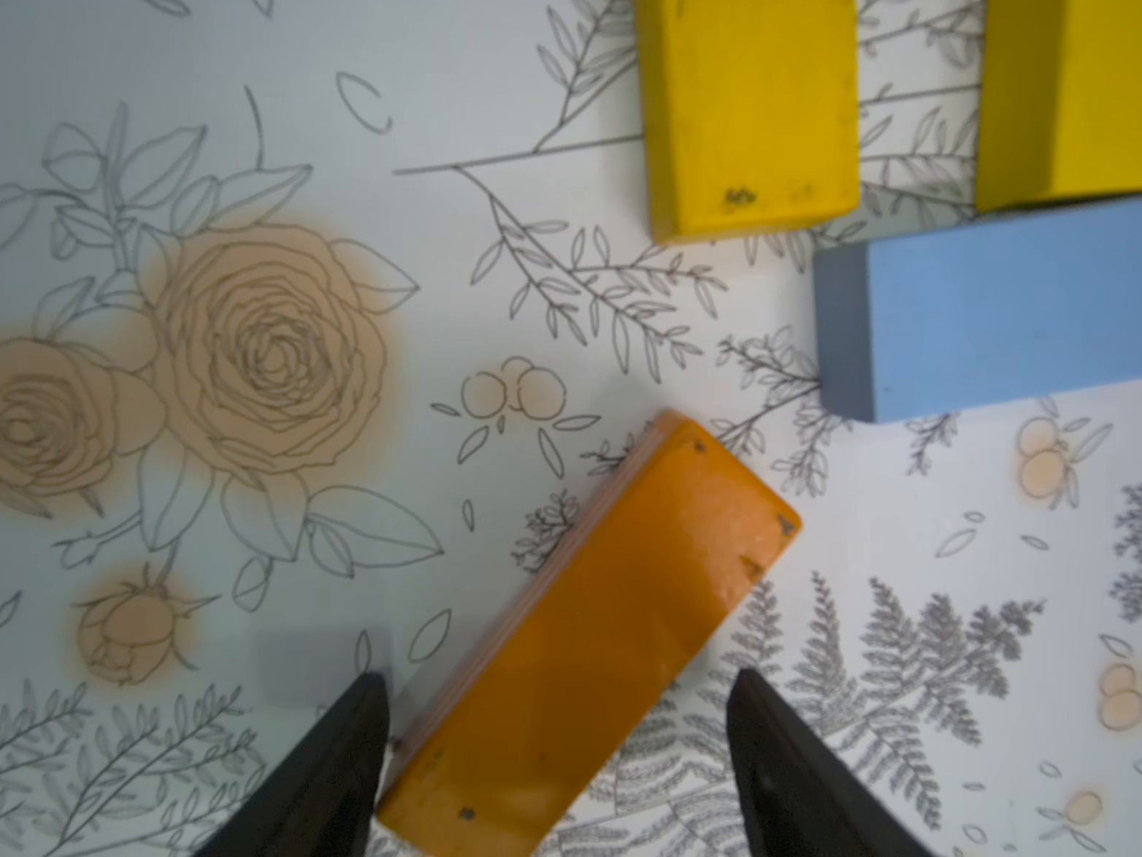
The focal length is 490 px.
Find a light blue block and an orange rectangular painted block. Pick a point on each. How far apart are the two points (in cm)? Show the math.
Light blue block: pixel (1066, 298), depth ≈ 8.2 cm
Orange rectangular painted block: pixel (682, 532), depth ≈ 8.3 cm
Difference across the image ≈ 7.3 cm
Depth difference = 8.3 - 8.2 = 0.1 cm
Straight-line distance = sqrt(difference across the image^2 + depth difference^2) = sqrt(7.3^2 + 0.1^2) = 7.3 cm
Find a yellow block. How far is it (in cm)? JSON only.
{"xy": [750, 48], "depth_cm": 7.2}
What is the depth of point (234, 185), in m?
0.083
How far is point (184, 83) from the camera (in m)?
0.080
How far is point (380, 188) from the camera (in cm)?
8.4
